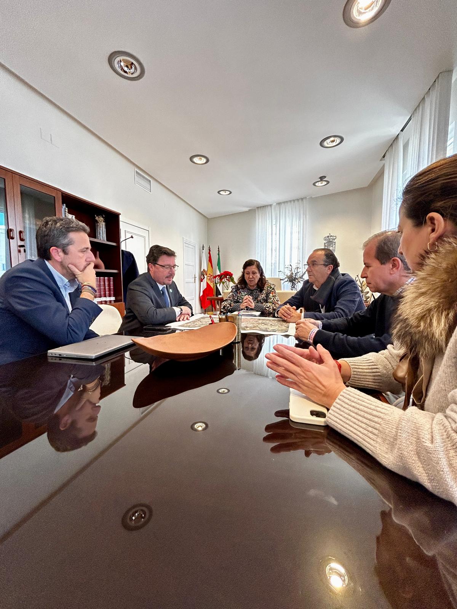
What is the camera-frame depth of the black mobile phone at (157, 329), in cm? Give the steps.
Edge pixels: (143, 330), (176, 329)
Physical size across the view ≈ 18.3 cm
Size in pixels = sqrt((176 - 143)^2 + (330 - 329)^2) = 33 px
Focal length ≈ 250 px
Depth = focal length * physical size / size in pixels = 250 * 18.3 / 33 = 138.6 cm
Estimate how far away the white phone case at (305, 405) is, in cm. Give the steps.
Edge pixels: (288, 410), (327, 410)
Physical size across the view ≈ 7.5 cm
Size in pixels = 327 - 288 = 39 px
Depth = focal length * physical size / size in pixels = 250 * 7.5 / 39 = 48.1 cm
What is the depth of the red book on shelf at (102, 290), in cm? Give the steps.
Edge pixels: (100, 277), (102, 303)
Physical size across the view ≈ 31.9 cm
Size in pixels = sqrt((102 - 100)^2 + (303 - 277)^2) = 26 px
Depth = focal length * physical size / size in pixels = 250 * 31.9 / 26 = 306.7 cm
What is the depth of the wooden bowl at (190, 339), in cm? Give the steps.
Edge pixels: (136, 345), (237, 328)
Physical size across the view ≈ 34.7 cm
Size in pixels = sqrt((237 - 136)^2 + (345 - 328)^2) = 102 px
Depth = focal length * physical size / size in pixels = 250 * 34.7 / 102 = 85.0 cm
